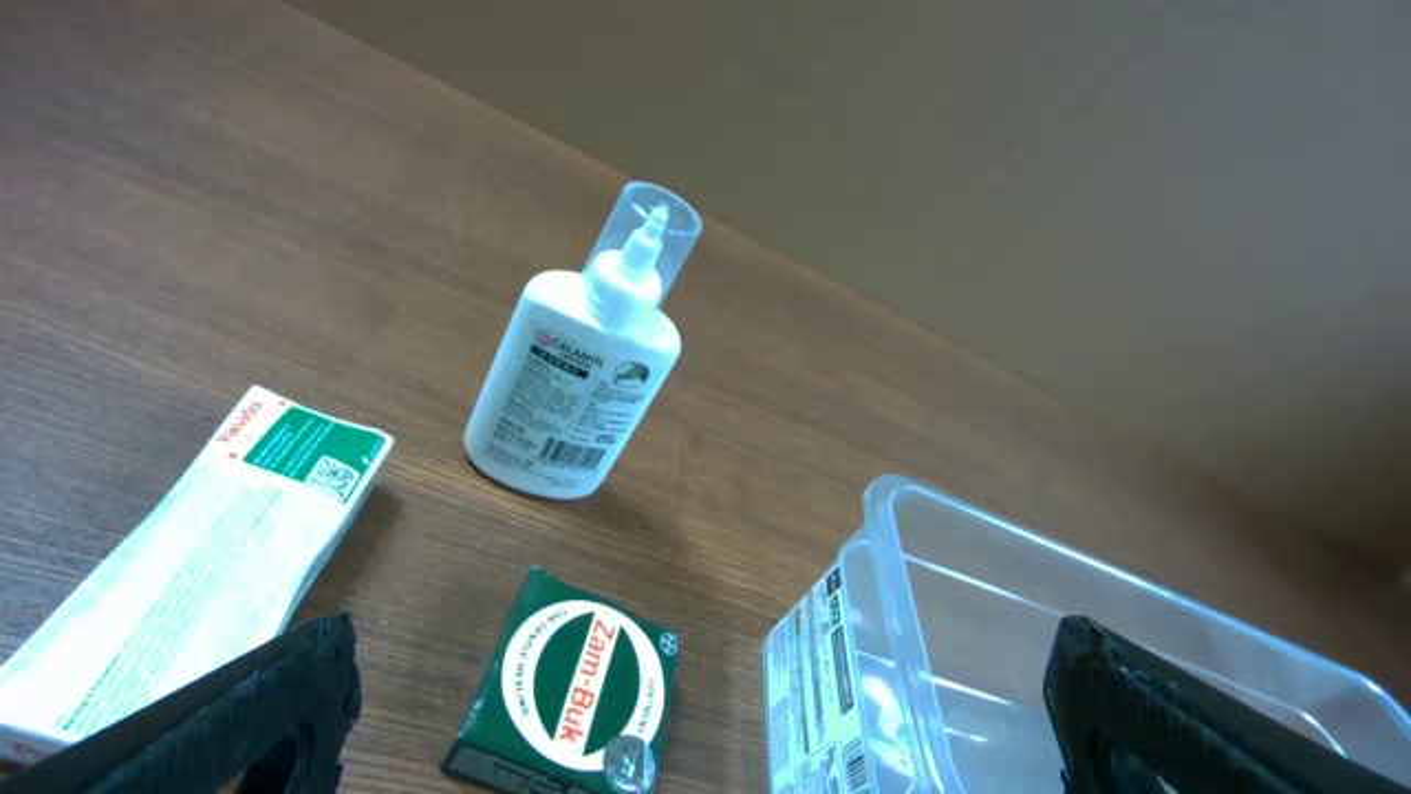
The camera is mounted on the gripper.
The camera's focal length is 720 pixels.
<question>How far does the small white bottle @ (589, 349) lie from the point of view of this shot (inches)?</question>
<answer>10.2 inches.</answer>
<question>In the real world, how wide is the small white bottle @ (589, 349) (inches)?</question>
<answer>2.4 inches, roughly.</answer>
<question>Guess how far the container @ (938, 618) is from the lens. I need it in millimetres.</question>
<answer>About 313 millimetres.</answer>
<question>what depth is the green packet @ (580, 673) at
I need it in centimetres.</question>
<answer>23.3 centimetres or so.</answer>
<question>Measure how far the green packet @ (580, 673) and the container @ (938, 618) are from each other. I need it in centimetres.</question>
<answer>Best guess: 16.4 centimetres.</answer>
